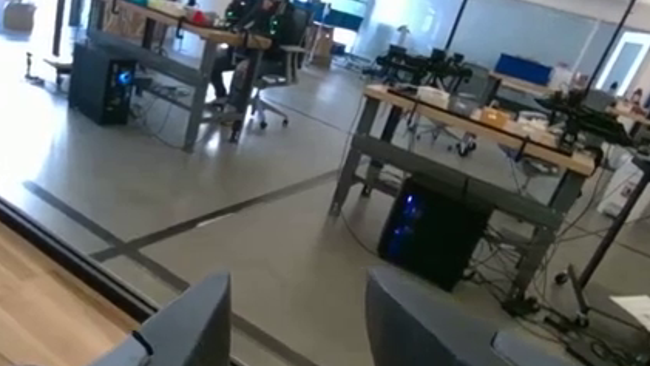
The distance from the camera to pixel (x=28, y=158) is 2608 millimetres.
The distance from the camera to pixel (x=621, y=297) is 3179 millimetres.
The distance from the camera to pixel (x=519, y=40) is 4446 millimetres.
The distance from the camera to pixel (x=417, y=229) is 2777 millimetres.
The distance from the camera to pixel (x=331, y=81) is 5131 millimetres.
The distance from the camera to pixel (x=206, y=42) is 3298 millimetres.
